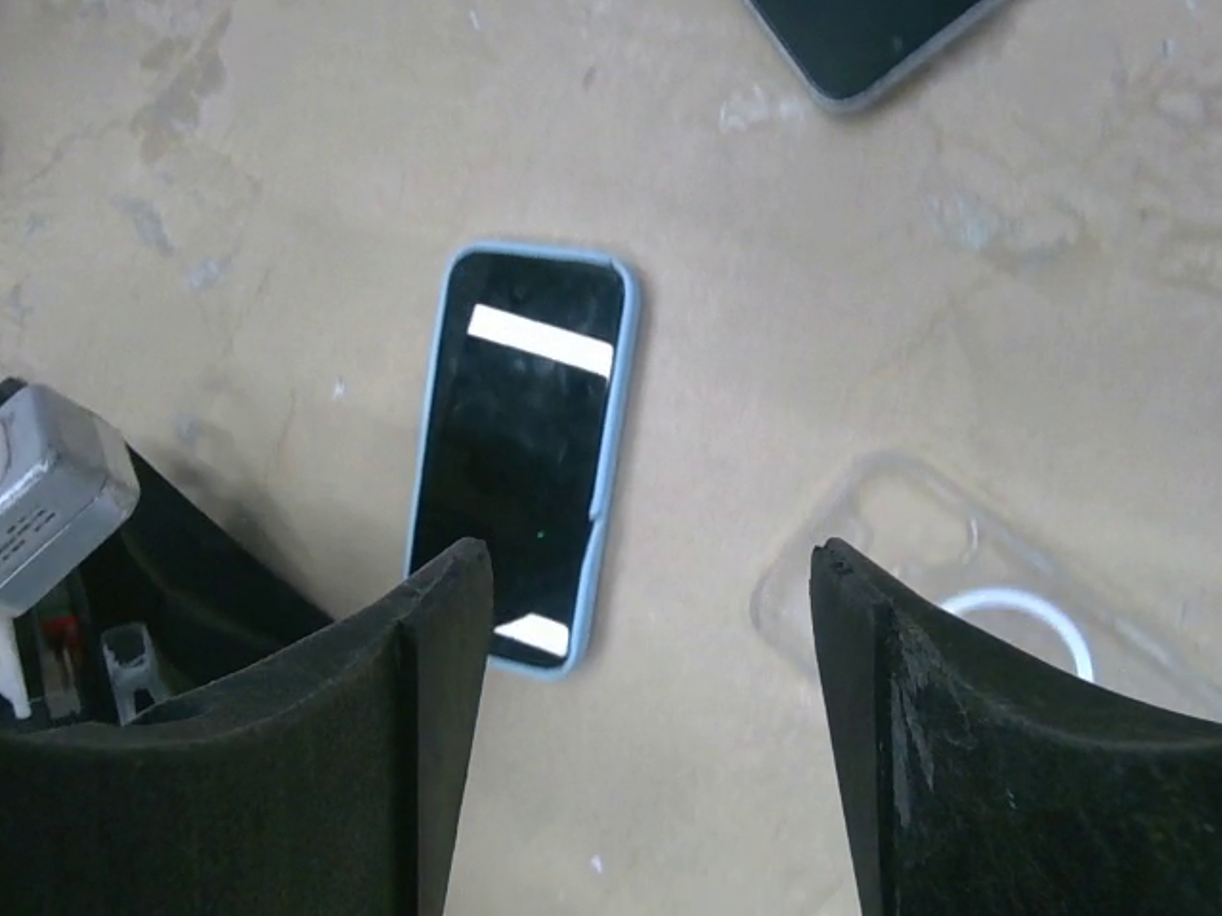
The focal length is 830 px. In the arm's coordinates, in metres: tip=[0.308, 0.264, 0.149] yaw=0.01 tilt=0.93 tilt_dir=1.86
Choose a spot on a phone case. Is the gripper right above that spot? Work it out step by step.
Phone case: at (540, 251)
Going straight down, the gripper lands at: (796, 508)
Gap right in the picture ~ -0.087 m
Gap up in the picture ~ 0.090 m
Picture right, in the arm's axes = (cos(yaw), sin(yaw)) = (cos(0.01), sin(0.01)) = (1.000, 0.010)
Picture up, in the arm's axes = (-sin(yaw), cos(yaw)) = (-0.010, 1.000)
Move = gap right * picture right + gap up * picture up = -0.087 * (1.000, 0.010) + 0.090 * (-0.010, 1.000) = (-0.088, 0.089) m
New position = tip + move = (0.308, 0.264) + (-0.088, 0.089) = (0.220, 0.353) m
Length of the move = sqrt((-0.088)**2 + 0.089**2) = 0.125 m
Lined up (within 0.02 m)? 0.125 >= 0.02, so no
